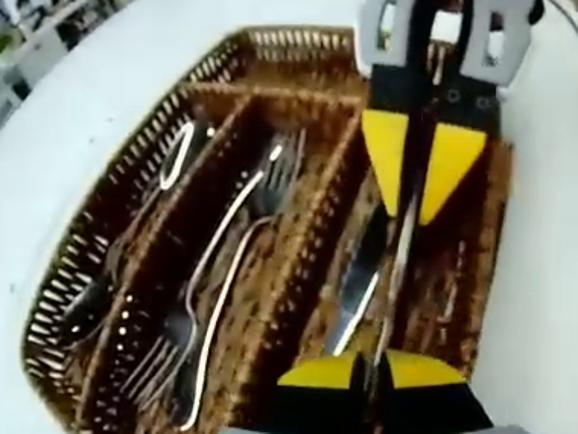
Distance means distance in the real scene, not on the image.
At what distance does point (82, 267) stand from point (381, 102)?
228mm

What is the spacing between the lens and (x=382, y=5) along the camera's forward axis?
118mm

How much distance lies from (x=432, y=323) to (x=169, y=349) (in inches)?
5.94

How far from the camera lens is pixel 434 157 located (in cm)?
12.0

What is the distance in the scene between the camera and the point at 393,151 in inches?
5.17

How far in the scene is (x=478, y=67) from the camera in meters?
0.102

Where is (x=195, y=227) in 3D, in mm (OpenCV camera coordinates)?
(-60, 7, 200)

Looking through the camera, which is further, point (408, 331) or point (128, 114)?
point (128, 114)

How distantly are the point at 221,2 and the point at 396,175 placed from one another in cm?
55.2

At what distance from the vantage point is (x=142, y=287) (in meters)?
0.167

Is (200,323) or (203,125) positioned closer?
(200,323)

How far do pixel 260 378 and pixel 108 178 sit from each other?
0.180m

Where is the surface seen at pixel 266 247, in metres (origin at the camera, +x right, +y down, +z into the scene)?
(-0.014, 0.018, 0.196)

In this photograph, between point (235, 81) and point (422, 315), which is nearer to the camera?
point (422, 315)

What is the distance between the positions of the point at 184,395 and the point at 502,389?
0.581 feet

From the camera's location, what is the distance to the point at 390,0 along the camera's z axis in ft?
0.380

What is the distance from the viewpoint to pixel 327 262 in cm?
18.1

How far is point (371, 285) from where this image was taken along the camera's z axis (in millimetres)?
170

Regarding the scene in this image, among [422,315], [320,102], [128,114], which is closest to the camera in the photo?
[422,315]

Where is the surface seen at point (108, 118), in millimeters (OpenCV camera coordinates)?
(-236, -121, 351)

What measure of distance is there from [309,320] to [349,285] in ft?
0.096

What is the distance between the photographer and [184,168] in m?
0.223

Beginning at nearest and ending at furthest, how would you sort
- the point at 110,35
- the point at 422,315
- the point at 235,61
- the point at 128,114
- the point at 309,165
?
the point at 422,315 < the point at 309,165 < the point at 235,61 < the point at 128,114 < the point at 110,35
